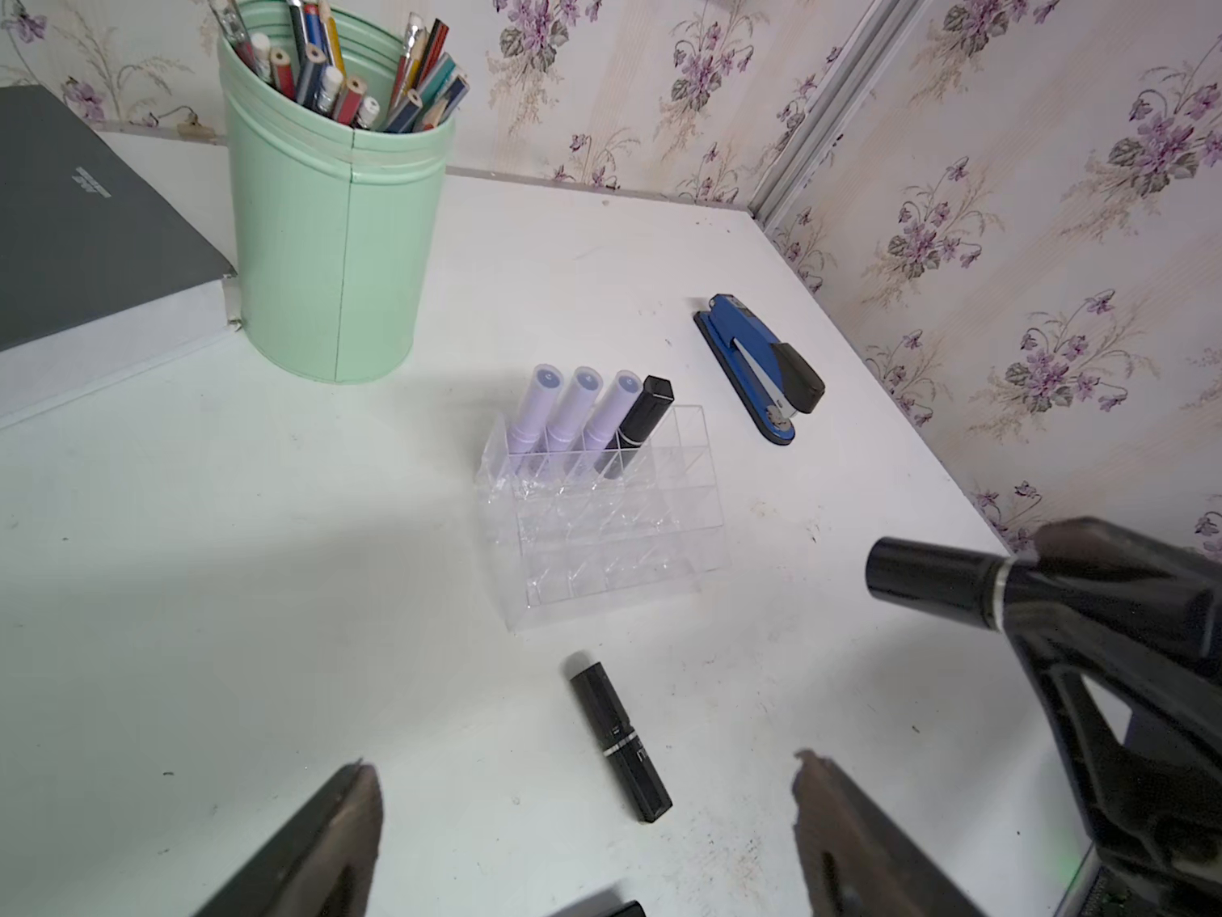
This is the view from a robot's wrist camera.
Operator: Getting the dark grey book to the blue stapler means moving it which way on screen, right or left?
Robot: Right
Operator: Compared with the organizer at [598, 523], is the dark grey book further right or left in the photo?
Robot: Left
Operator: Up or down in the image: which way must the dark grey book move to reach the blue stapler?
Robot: Down
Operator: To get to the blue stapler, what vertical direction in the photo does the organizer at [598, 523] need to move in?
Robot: Up
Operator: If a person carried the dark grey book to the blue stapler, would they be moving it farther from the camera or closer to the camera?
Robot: Farther
